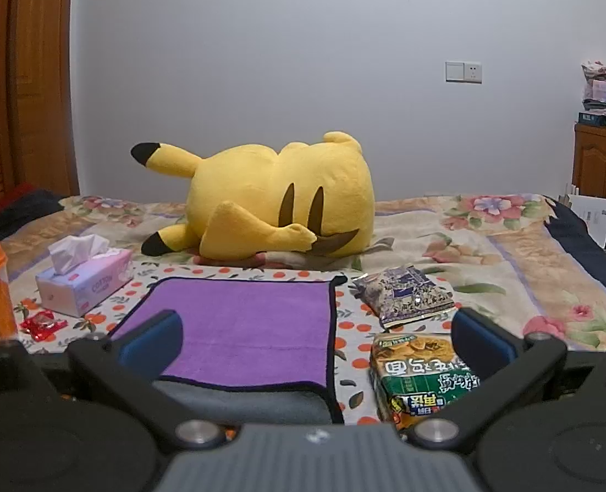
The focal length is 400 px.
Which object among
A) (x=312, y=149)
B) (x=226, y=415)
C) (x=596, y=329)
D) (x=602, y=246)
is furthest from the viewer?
(x=602, y=246)

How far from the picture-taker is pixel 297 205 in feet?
2.507

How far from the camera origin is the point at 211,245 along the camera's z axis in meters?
0.750

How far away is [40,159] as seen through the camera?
1.656 meters

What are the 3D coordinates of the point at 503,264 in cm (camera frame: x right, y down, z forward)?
(38.5, 4.0, 71.8)

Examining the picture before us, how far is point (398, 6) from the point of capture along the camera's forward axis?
153.5 cm

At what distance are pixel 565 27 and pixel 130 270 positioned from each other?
6.624 feet

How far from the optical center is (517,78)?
5.113 feet

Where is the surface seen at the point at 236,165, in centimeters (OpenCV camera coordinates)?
(-13.1, -15.8, 78.7)

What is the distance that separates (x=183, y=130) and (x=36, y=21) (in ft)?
3.212

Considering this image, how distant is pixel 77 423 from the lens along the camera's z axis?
2.15 inches

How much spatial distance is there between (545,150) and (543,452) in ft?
6.573

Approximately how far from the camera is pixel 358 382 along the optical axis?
41.3 centimetres

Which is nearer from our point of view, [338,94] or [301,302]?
[301,302]

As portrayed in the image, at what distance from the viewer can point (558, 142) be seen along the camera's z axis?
1620 mm

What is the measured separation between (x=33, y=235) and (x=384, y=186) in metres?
1.444

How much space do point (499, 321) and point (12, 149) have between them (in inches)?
48.53

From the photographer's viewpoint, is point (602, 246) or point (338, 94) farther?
point (338, 94)

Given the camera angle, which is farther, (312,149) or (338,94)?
(338,94)

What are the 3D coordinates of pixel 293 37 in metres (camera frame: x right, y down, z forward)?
(-0.047, -0.918, 1.639)

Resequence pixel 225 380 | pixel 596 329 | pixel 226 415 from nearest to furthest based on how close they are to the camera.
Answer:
1. pixel 226 415
2. pixel 225 380
3. pixel 596 329

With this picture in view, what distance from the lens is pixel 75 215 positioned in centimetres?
99.5

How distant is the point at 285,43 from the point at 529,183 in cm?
131.4
